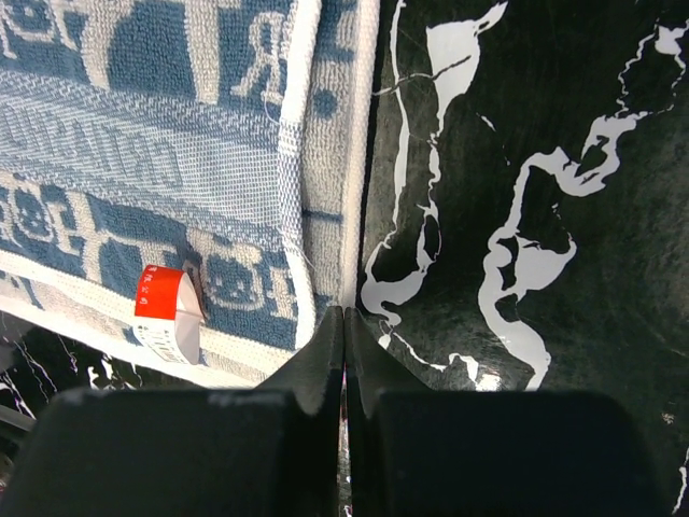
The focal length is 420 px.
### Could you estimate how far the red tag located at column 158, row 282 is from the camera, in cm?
approximately 15.2 cm

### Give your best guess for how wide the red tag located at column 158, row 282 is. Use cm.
approximately 1.4 cm

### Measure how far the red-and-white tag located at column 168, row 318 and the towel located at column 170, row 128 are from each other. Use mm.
approximately 66 mm

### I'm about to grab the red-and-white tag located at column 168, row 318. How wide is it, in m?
approximately 0.027 m

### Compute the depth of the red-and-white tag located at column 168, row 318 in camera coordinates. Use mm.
approximately 152 mm

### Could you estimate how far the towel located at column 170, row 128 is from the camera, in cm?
approximately 13.9 cm

